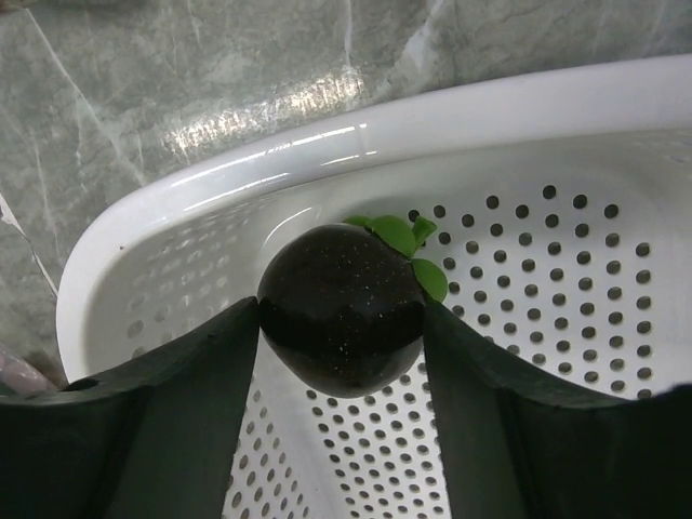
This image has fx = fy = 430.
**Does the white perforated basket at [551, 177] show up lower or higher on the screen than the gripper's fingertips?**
Higher

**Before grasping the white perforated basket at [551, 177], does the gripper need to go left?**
Nope

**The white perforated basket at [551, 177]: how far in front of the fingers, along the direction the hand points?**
About 4.6 cm

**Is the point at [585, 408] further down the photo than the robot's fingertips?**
Yep

